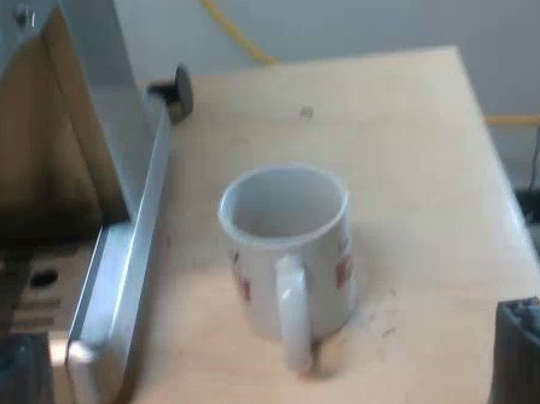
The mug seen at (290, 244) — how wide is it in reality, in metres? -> About 0.075 metres, judging by the image.
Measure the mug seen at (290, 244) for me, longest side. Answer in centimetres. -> close to 13.8 centimetres
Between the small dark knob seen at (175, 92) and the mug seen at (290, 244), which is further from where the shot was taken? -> That would be the small dark knob.
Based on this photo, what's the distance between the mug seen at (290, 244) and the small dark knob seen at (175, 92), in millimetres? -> About 336 millimetres.
